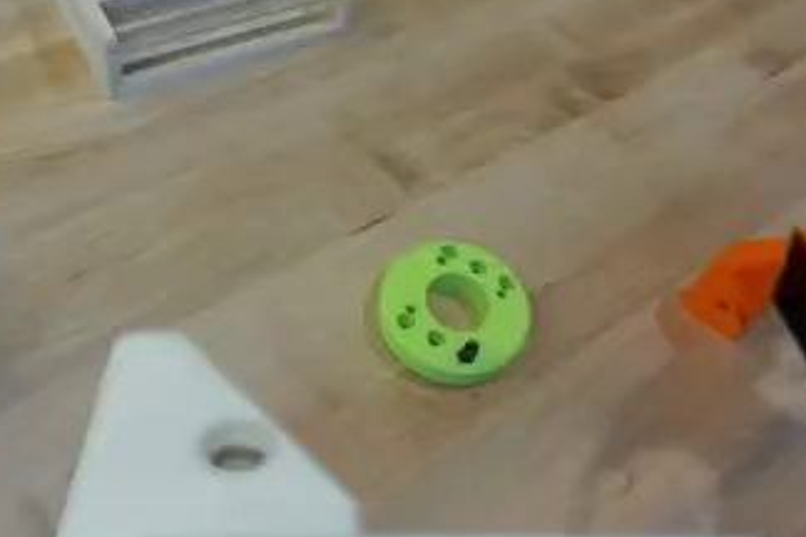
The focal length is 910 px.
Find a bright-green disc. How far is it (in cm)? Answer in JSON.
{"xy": [456, 354], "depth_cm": 50.1}
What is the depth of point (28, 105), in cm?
57.5
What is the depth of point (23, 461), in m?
0.447
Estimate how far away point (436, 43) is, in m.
0.669
